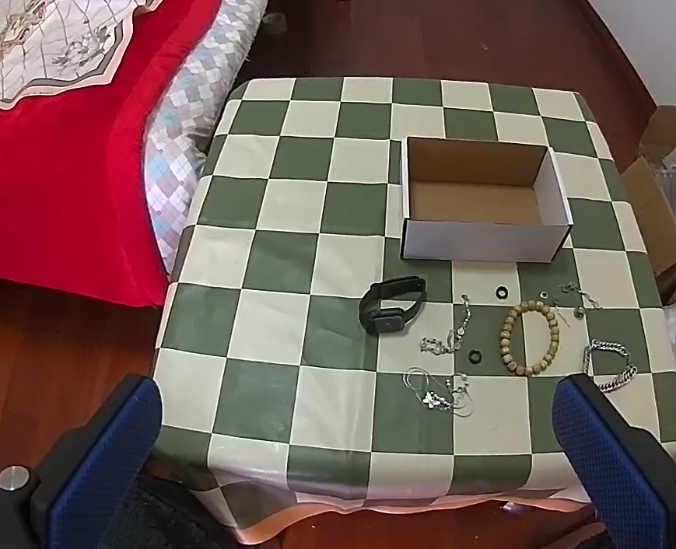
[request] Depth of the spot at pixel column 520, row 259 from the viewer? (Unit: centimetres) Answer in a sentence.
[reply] The estimated depth of the spot at pixel column 520, row 259 from the camera is 50.7 cm.
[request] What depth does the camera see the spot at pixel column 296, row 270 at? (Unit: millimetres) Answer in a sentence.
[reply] The distance from the camera to the spot at pixel column 296, row 270 is 518 mm.
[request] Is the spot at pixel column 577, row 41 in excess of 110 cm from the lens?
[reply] Yes.
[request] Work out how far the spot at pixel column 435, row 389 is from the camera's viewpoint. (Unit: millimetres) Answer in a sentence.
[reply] Along the camera's viewing axis, the spot at pixel column 435, row 389 is 444 mm out.
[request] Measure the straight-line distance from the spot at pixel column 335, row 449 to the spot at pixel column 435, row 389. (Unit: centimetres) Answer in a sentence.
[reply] The distance from the spot at pixel column 335, row 449 to the spot at pixel column 435, row 389 is 11.0 cm.
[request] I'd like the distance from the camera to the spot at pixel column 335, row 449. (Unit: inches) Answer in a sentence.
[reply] Relative to the camera, the spot at pixel column 335, row 449 sits at a depth of 16.4 in.
